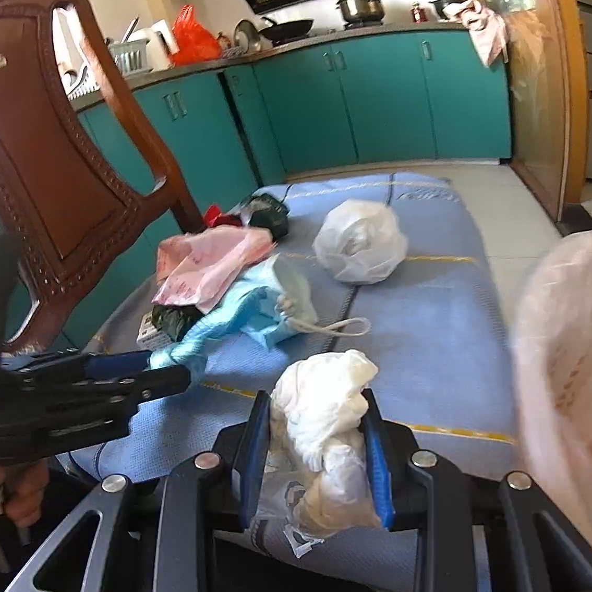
width of the white plastic bag:
68 mm
camera proximity the crumpled white tissue wad vs the white plastic bag:
the crumpled white tissue wad
